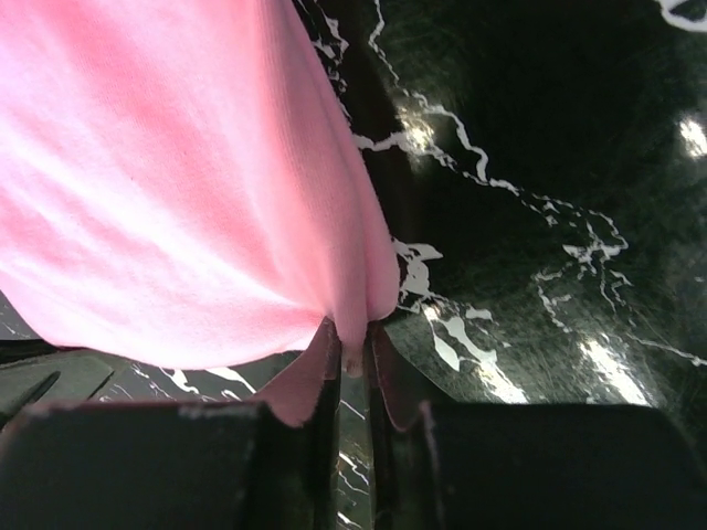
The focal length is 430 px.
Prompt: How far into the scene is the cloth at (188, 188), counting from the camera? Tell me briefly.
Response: Approximately 5.3 in.

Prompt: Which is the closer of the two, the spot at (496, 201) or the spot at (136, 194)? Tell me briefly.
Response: The spot at (496, 201).

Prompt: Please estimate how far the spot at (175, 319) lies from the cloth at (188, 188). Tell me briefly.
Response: ~2.4 in

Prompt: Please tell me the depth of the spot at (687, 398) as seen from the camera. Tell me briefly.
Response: Somewhere near 4.7 in.

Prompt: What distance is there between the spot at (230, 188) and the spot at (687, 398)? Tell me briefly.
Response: 5.7 in or so.

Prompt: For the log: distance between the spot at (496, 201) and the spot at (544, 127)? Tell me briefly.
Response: Approximately 0.8 in.

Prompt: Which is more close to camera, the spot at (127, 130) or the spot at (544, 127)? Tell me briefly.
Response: The spot at (544, 127) is the nearer one.

